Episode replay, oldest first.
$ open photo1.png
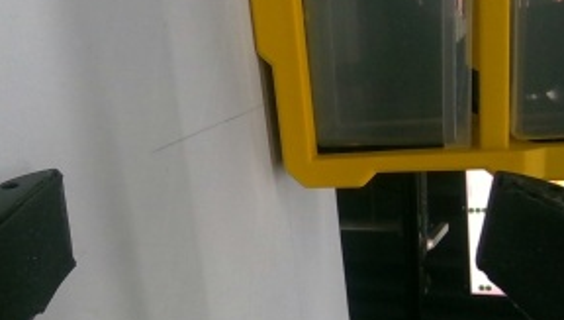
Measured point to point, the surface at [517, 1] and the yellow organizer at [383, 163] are 9.4 centimeters apart.
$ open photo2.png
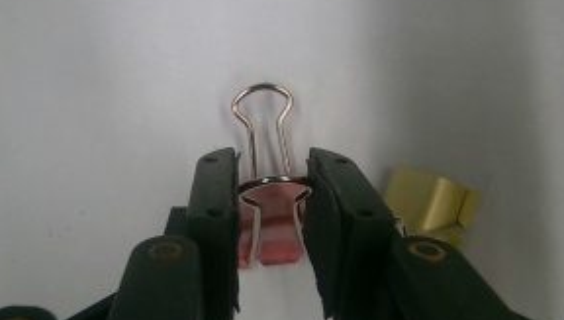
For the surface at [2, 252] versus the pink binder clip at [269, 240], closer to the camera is the pink binder clip at [269, 240].
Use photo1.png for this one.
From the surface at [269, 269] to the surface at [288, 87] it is 10.2 centimeters.
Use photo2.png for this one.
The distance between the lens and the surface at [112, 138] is 13.4 centimeters.
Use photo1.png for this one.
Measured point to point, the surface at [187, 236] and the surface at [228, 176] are 4.4 centimeters apart.
